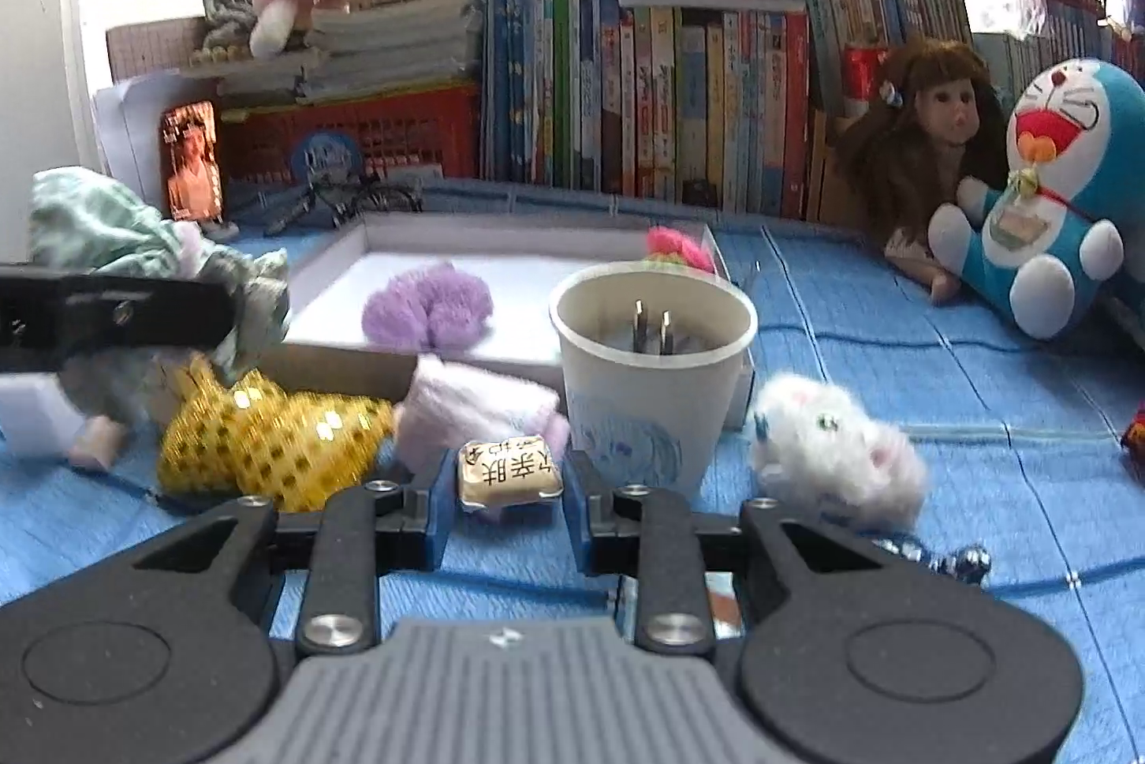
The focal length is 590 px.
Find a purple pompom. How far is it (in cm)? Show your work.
Position in the image: (437, 306)
Edges: (365, 307), (492, 307)
Apparent size = 492 - 365 = 127 px
Real size ≈ 7.9 cm
Distance = focal length × real size / apparent size = 590 × 7.9 / 127 = 36.7 cm
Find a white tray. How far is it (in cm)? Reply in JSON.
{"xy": [524, 256], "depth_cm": 48.5}
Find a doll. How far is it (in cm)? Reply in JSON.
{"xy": [932, 128], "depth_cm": 41.5}
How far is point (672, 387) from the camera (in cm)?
18.4
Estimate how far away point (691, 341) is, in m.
0.225
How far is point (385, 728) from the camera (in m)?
0.042
